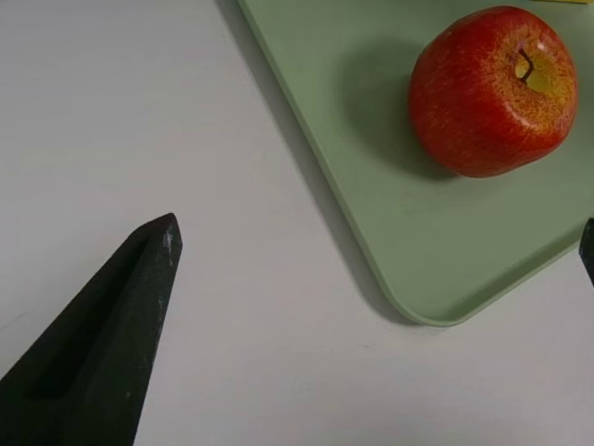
### How far is the red apple near [493, 88] from me, looking through this camera in inches? Format: JSON
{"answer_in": 9.1}

### Which one is closer to the lens, the point at [26, 50] or the point at [121, 319], in this image? Format: JSON
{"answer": "point at [121, 319]"}

### Please tell me the depth of the green tray near [442, 266] as seen from the camera. In inches, please. Format: JSON
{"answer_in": 11.0}

### Need depth of the point at [470, 442] from the camera. In inches, please. Format: JSON
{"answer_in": 10.5}

### If I'm looking through this camera, how far away is the point at [294, 91] in inches? Format: JSON
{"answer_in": 10.9}

